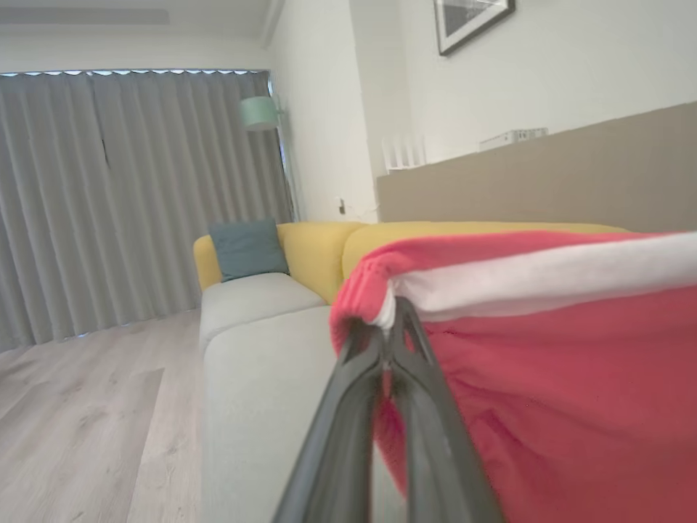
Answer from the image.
Figure out the depth difference between the point at column 117, row 269 and the closer teal cushion seen at column 247, row 249
(1) 59 centimetres
(2) 95 centimetres
(3) 152 centimetres
(4) 245 centimetres
1
Figure out the depth difference between the point at column 62, row 35 and the closer point at column 216, row 436
(1) 218 centimetres
(2) 809 centimetres
(3) 420 centimetres
(4) 1557 centimetres
1
Figure out the depth difference between the point at column 76, row 181 and the closer point at column 316, row 91
(1) 146 centimetres
(2) 67 centimetres
(3) 317 centimetres
(4) 31 centimetres
2
Length of the straight line joining the point at column 216, row 436 and the point at column 62, row 35?
(1) 629 centimetres
(2) 364 centimetres
(3) 211 centimetres
2
Quick one: depth of the point at column 70, row 198?
(1) 305 centimetres
(2) 698 centimetres
(3) 1054 centimetres
(4) 461 centimetres
1
From the camera, how far is the point at column 205, row 213?
(1) 344 centimetres
(2) 545 centimetres
1
